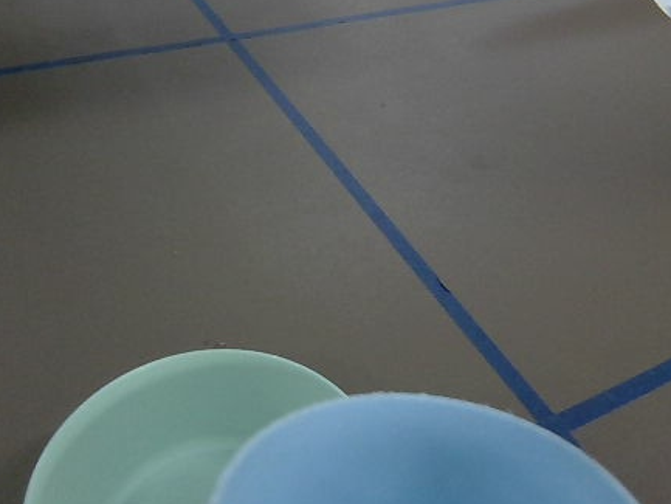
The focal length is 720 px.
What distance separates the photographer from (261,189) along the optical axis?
0.430 meters

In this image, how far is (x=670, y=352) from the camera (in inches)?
14.08

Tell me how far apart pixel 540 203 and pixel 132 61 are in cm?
31.5

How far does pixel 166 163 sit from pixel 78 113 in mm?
84

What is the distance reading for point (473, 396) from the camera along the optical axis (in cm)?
32.8

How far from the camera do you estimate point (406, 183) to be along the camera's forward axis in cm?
44.7

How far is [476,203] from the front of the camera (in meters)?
0.438

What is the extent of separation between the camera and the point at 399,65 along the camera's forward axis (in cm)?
56.1

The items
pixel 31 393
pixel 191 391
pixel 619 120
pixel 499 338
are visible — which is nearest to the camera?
pixel 191 391

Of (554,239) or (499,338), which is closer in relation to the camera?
(499,338)

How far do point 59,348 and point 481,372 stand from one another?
197mm

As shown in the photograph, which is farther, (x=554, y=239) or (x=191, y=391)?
(x=554, y=239)

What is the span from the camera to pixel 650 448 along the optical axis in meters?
0.314

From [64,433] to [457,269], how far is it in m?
0.222

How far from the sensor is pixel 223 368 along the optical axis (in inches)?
11.00

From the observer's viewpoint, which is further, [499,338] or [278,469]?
[499,338]

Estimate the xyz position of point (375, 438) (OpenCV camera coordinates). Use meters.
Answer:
(0.010, 0.047, 0.181)

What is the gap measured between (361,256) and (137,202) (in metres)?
0.134

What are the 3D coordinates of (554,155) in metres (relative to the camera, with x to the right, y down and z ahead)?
(0.148, -0.065, 0.484)

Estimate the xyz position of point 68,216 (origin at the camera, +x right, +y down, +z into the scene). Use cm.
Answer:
(-14.9, -2.0, 40.0)

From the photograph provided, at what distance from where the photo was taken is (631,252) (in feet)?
1.360

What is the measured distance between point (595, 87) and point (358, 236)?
27.4 cm

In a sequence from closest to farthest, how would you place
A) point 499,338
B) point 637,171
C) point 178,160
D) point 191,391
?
1. point 191,391
2. point 499,338
3. point 178,160
4. point 637,171
